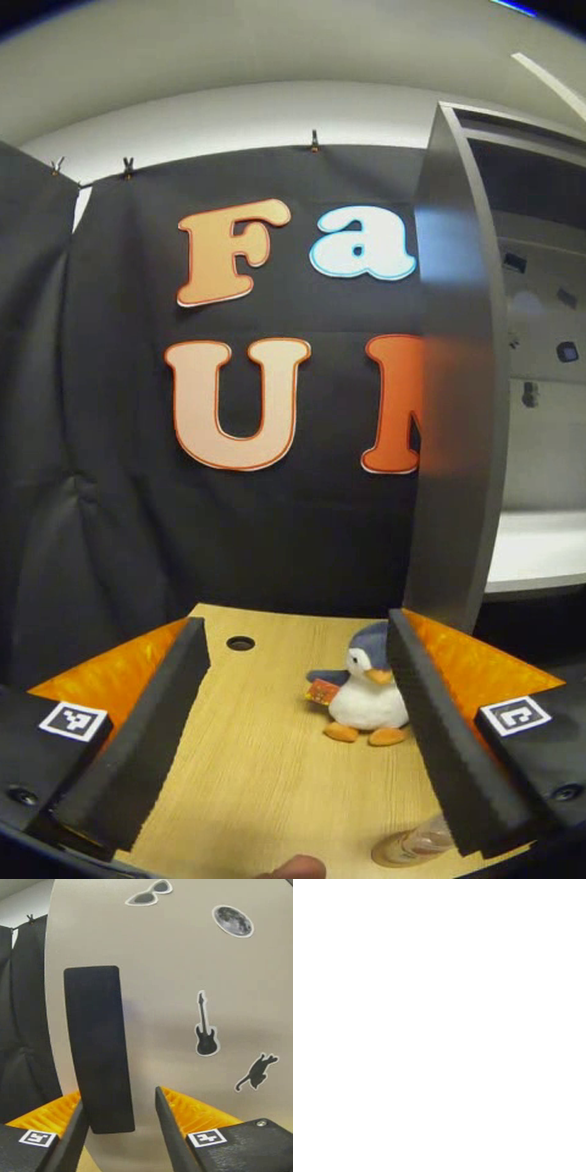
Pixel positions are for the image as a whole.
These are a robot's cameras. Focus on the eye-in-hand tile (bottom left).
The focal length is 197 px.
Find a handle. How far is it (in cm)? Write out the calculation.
Position in the image: (97, 1051)
Edge pixels: (71, 1053), (126, 1047)
Apparent span = √((126 - 71)² + (1053 - 1047)²) = 55 px
Real span ≈ 3.5 cm
Depth = focal length × real span / apparent span = 197 × 3.5 / 55 = 12.5 cm
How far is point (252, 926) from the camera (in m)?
0.135
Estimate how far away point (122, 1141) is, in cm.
15.8
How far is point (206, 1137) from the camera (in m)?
0.065
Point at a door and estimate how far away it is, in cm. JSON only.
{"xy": [239, 1031], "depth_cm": 14.5}
